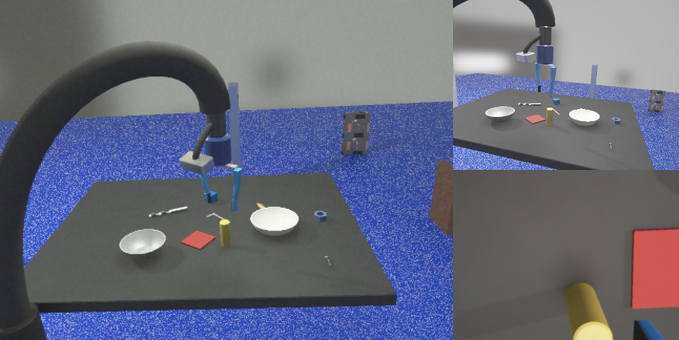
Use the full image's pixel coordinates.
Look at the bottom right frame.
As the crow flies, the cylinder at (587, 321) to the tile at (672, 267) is 98 millimetres.
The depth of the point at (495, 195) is 256 millimetres.
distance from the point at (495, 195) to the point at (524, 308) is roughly 95 millimetres
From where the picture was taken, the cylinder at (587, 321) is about 220 millimetres away.
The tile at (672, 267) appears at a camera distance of 280 millimetres.
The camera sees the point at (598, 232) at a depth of 271 millimetres.
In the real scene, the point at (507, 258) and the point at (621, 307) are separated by 103 millimetres, point to point.
